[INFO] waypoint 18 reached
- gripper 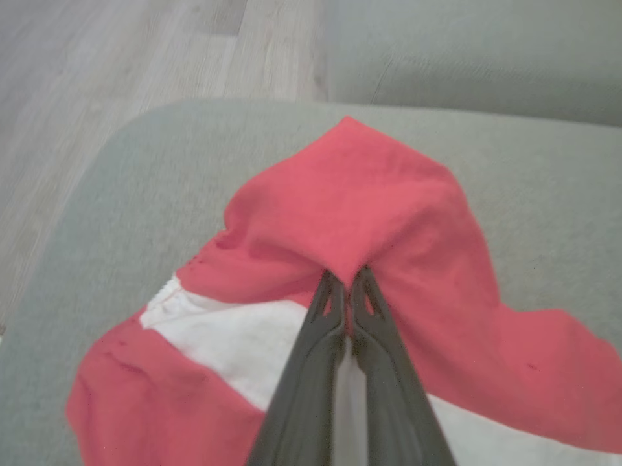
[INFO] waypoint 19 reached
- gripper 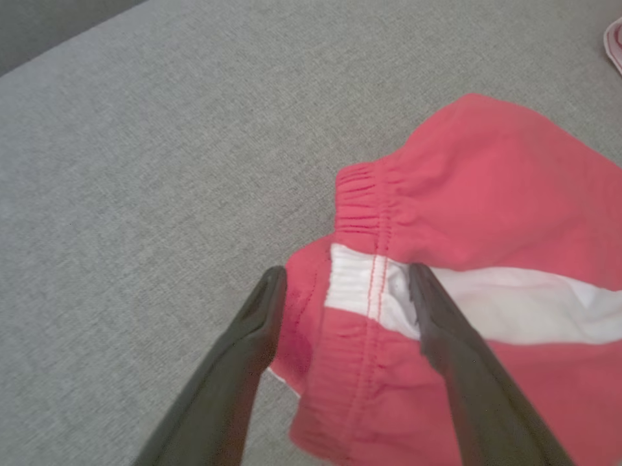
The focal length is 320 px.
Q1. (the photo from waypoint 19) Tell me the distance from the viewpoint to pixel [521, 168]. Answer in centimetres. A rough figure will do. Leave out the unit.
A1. 11

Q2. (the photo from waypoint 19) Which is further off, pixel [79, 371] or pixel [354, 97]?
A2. pixel [354, 97]

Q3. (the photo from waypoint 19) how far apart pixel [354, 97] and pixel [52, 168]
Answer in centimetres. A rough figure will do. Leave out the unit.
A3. 16

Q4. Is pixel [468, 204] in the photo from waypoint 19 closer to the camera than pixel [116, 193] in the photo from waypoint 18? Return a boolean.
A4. true

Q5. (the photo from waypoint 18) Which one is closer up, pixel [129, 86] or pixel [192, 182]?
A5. pixel [192, 182]

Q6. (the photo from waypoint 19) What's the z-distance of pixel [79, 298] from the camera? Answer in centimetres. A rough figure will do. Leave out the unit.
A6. 15

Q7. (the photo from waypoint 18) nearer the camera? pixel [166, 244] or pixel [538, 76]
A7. pixel [166, 244]

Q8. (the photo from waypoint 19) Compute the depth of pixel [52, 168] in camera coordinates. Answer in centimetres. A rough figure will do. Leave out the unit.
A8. 16

